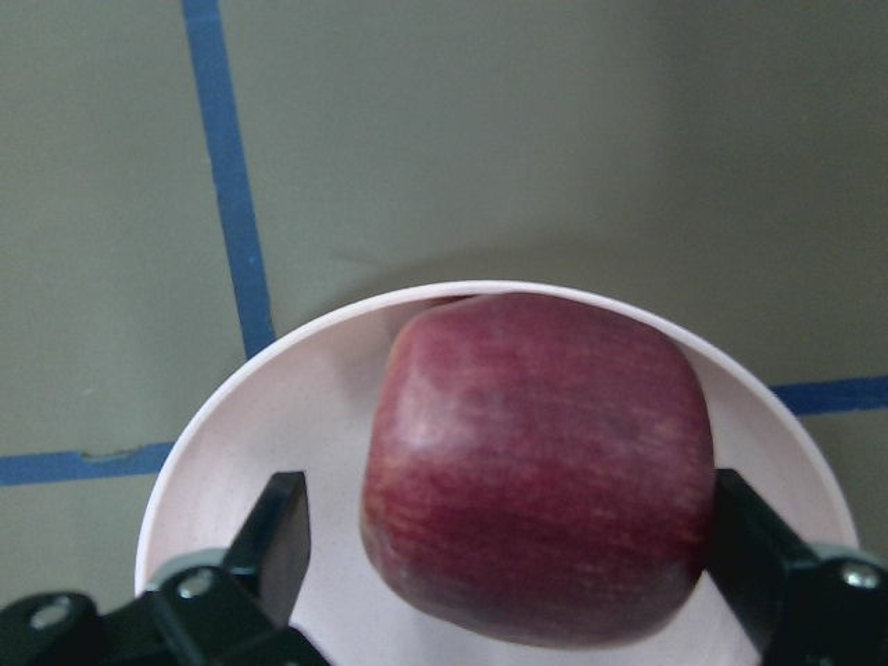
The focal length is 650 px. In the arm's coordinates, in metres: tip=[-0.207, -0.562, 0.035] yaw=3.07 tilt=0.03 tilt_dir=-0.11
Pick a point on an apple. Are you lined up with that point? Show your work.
Apple: pixel (537, 491)
Where the gripper would land: (502, 488)
Offset right in the picture ≈ 0.006 m
Offset up in the picture ≈ 0.015 m
Picture right, in the arm's axes = (cos(yaw), sin(yaw)) = (cos(3.07), sin(3.07)) = (-0.997, 0.072)
Picture up, in the arm's axes = (-sin(yaw), cos(yaw)) = (-0.072, -0.997)
Move = offset right × picture right + offset up × picture up = 0.006 × (-0.997, 0.072) + 0.015 × (-0.072, -0.997) = (-0.007, -0.015) m
New position = tip + move = (-0.207, -0.562) + (-0.007, -0.015) = (-0.214, -0.577) m
Length of the move = √((-0.007)² + (-0.015)²) = 0.017 m
Lined up (within 0.02 m)? 0.017 < 0.02, so yes
